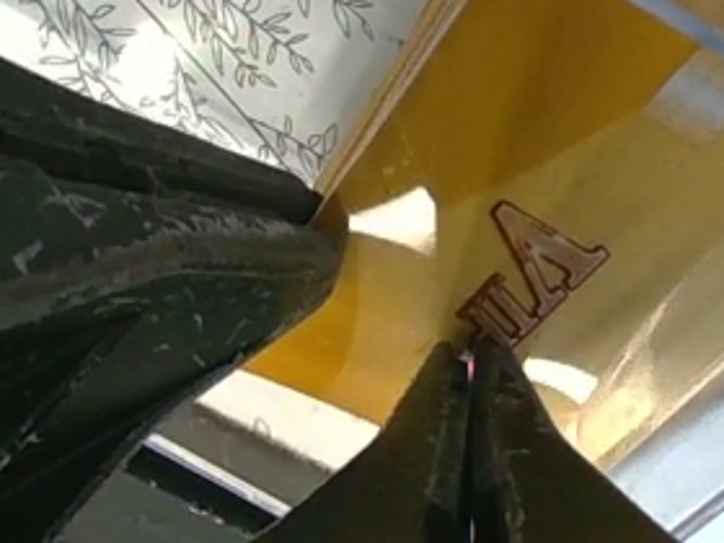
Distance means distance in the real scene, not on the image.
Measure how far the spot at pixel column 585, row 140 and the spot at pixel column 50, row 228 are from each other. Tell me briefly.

approx 0.060m

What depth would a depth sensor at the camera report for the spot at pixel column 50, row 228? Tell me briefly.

About 0.087m from the camera.

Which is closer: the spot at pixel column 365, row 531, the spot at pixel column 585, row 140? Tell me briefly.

The spot at pixel column 365, row 531, I think.

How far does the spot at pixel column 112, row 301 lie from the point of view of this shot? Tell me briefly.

Approximately 0.099m.

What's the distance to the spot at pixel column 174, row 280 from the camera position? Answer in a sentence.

It's about 0.104m away.

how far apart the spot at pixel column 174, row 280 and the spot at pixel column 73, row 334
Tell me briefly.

Just about 0.010m.

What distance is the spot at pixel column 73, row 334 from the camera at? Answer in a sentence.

It's 0.102m away.

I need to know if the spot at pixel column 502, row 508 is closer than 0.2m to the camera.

yes

